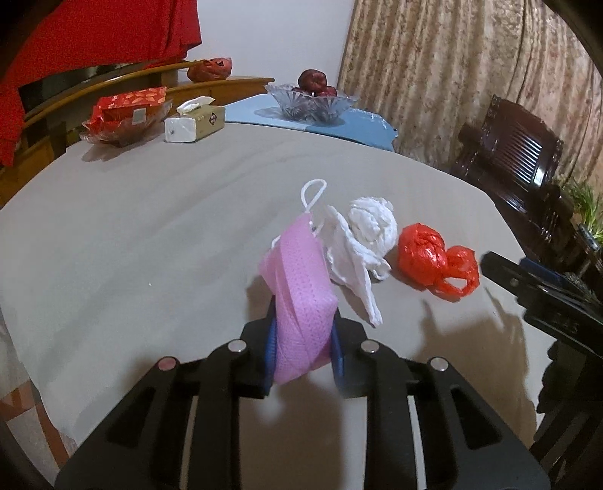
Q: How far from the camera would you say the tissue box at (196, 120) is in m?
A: 0.360
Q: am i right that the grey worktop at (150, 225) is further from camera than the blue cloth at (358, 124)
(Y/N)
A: N
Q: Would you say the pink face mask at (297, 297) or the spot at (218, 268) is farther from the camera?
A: spot at (218, 268)
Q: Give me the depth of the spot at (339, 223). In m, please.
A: 0.173
